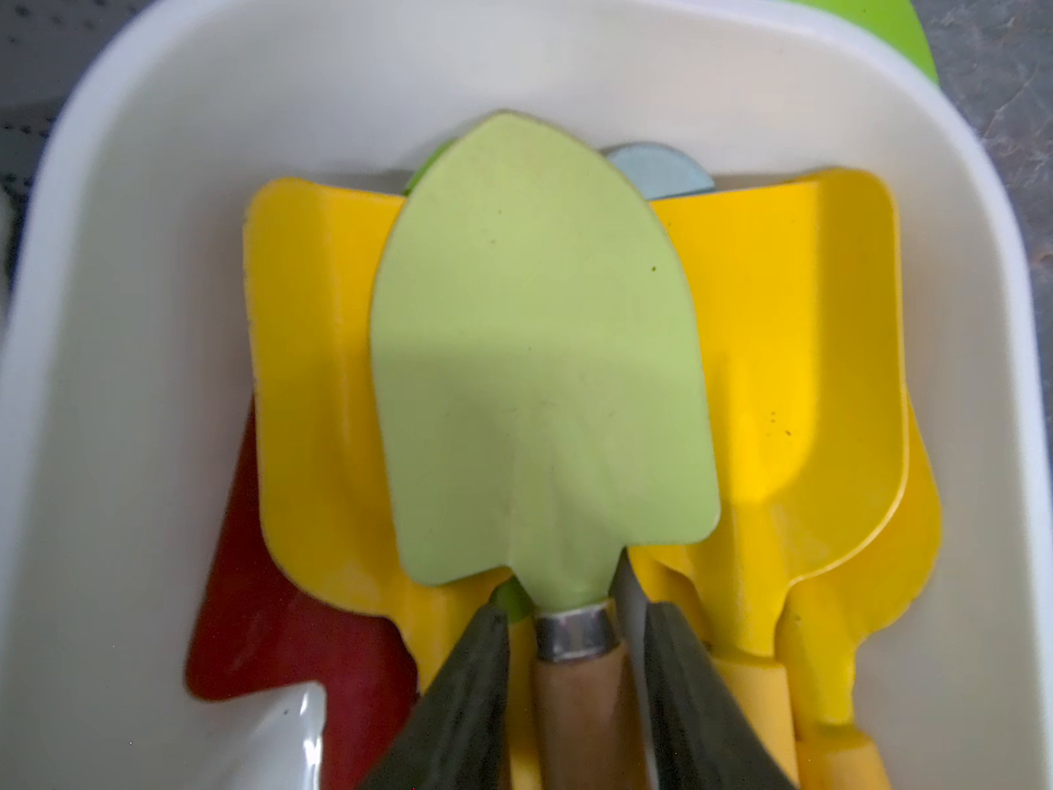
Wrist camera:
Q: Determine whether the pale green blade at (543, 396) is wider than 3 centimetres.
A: yes
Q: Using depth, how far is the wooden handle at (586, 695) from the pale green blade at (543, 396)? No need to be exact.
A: About 5 centimetres.
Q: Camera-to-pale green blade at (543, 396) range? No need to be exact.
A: The camera is 9 centimetres from the pale green blade at (543, 396).
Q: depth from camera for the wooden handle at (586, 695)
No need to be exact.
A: It's roughly 8 centimetres from the lens.
